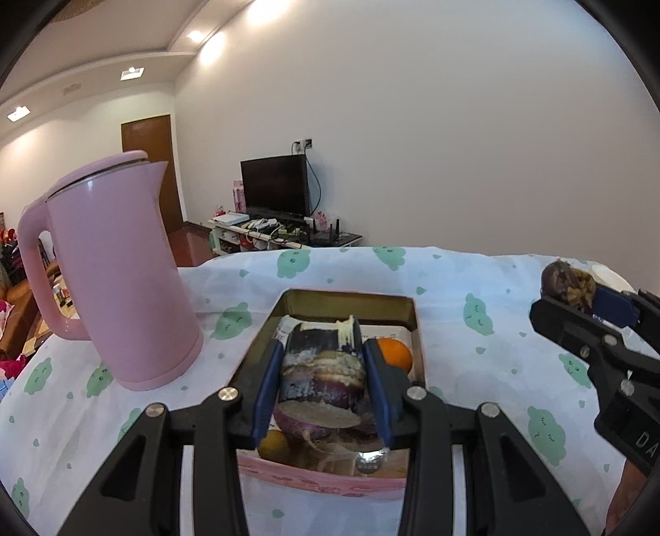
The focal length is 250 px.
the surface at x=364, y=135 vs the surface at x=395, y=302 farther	The surface at x=364, y=135.
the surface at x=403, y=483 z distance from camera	0.3 feet.
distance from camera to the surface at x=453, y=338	0.9 feet.
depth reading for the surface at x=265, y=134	6.1 feet.
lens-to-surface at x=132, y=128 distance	8.3 feet.
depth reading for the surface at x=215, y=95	6.9 feet.
